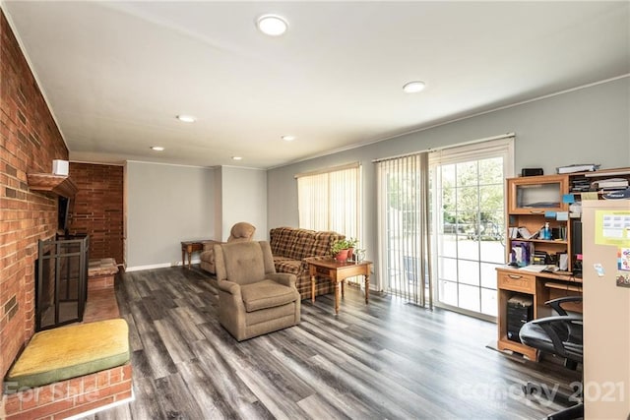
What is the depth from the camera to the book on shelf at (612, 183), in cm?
223.0
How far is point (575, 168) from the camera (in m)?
2.455
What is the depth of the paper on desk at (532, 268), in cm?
259.0
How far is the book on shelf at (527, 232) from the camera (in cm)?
282.6
